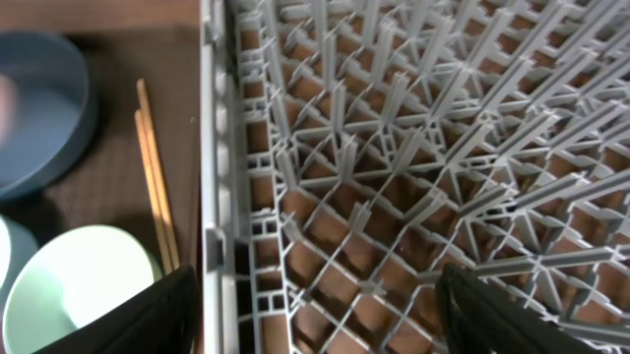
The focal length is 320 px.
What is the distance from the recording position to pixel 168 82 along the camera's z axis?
375 millimetres

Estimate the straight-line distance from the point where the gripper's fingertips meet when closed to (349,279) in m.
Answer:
0.211

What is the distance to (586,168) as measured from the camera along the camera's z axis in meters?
0.306

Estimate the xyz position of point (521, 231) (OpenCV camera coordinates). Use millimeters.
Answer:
(194, 52, 294)

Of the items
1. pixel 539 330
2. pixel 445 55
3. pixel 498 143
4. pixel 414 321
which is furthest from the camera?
pixel 445 55

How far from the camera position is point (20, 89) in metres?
0.372

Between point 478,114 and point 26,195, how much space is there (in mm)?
484

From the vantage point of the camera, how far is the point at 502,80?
0.951 ft

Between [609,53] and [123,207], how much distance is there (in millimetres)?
543

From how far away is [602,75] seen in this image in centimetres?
32.3

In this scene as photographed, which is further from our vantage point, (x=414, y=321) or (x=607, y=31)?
(x=607, y=31)

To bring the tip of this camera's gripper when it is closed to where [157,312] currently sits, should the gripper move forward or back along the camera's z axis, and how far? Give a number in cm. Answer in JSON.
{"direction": "back", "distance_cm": 2.5}

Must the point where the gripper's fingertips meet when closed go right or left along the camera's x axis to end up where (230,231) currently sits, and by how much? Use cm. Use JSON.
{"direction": "left", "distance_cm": 6.3}

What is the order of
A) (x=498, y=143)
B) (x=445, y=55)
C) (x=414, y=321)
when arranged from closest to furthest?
(x=414, y=321) → (x=498, y=143) → (x=445, y=55)

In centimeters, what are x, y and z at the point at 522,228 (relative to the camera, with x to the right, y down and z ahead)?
(19.4, 4.9, 29.3)

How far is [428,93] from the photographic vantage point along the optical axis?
0.343 m

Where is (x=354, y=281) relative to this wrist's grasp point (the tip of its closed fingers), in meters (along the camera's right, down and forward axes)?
(0.039, 0.060, 0.191)

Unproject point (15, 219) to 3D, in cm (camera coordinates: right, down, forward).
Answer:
(-30.5, 4.6, 32.5)

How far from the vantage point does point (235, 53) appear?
0.363m

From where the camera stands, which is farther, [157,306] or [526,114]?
[526,114]

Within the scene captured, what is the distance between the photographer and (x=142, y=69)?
1.256 feet

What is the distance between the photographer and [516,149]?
0.303 meters

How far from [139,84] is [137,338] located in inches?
14.91

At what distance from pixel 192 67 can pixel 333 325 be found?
324mm

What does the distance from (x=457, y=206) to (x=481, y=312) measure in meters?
0.248

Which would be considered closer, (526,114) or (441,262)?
(441,262)

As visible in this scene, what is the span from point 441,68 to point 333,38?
0.480 ft
